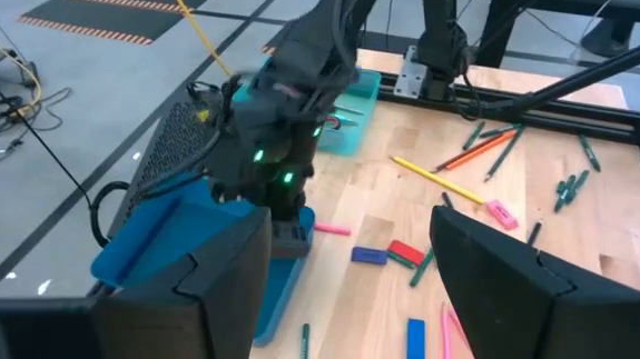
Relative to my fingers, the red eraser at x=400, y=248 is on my right.
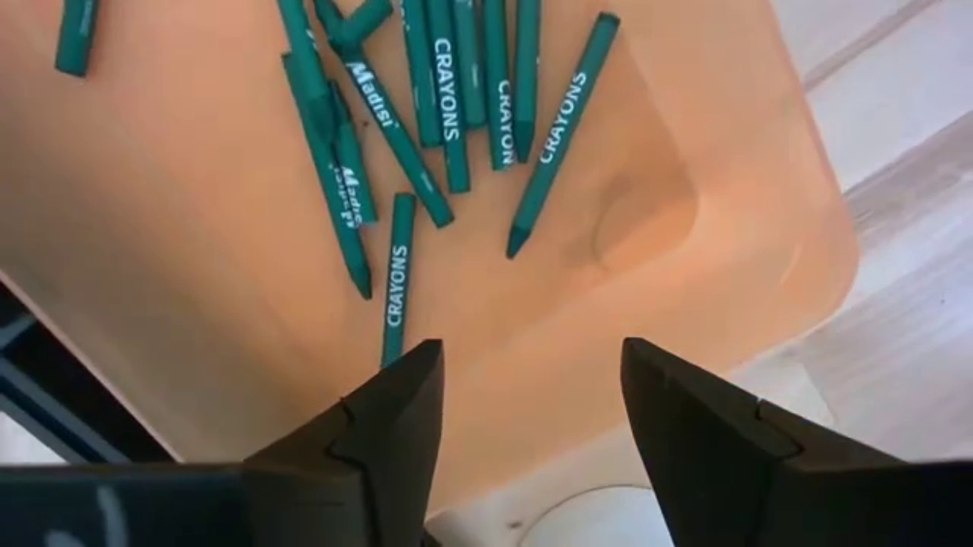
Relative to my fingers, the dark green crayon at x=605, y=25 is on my right.
